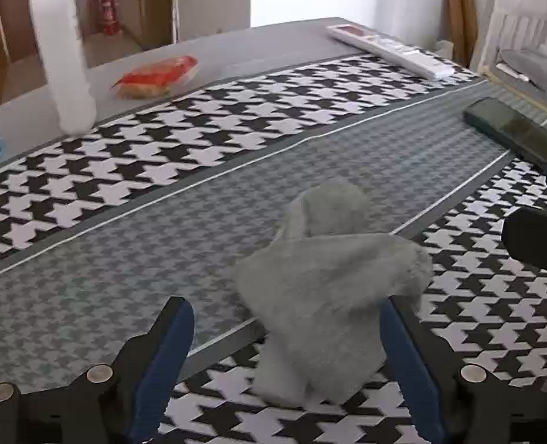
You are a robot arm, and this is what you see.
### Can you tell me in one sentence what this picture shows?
A robot gripper's two fingers reach toward a crumpled grey cloth on a table with a black, white and grey houndstooth covering, with a few other items around it.

### What's the camera's distance to the spot at pixel column 138, row 41? Use mm.
Close to 2598 millimetres.

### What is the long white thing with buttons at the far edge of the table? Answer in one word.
Remote

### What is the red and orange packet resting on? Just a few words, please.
On the table

### I'd like to know the distance between the spot at pixel column 387, row 269 and the crumpled cloth at column 330, row 286. Use mm.
It's about 29 millimetres.

